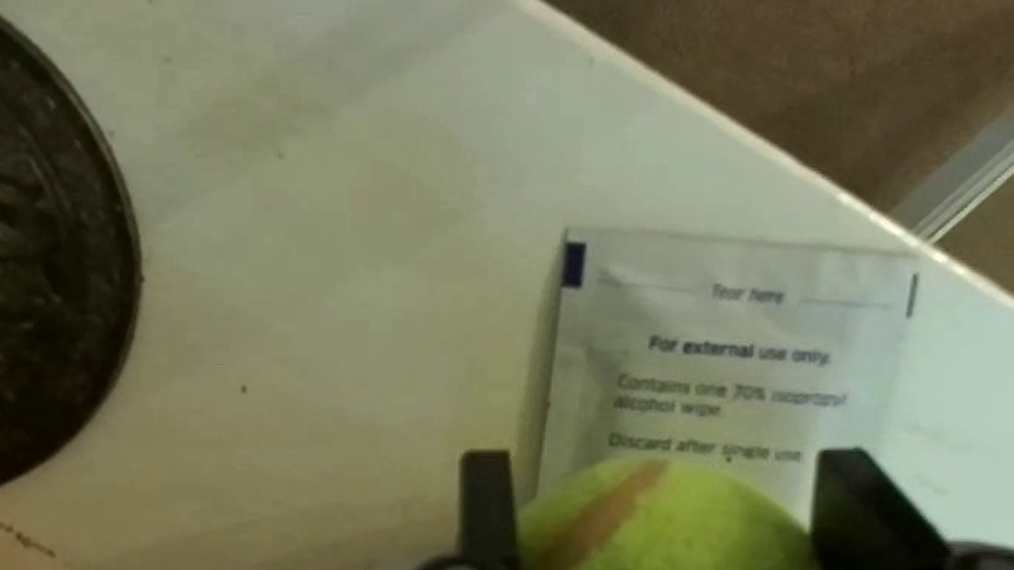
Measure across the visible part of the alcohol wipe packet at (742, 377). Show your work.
True size ≈ 6.5 cm
Edges: (542, 362), (893, 389)
Size in pixels = √((893 − 542)² + (389 − 362)²) = 352 px
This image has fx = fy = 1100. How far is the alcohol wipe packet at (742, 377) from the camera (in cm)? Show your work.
Depth = focal length × true size ÷ size in pixels = 1100 × 6.5 ÷ 352 = 20.3 cm
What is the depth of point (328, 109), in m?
0.18
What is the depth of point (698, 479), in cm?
16.8
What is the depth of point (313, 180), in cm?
18.4
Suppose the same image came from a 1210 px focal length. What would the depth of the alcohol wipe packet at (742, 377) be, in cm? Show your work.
Depth = focal length × true size ÷ size in pixels = 1210 × 6.5 ÷ 352 = 22.3 cm
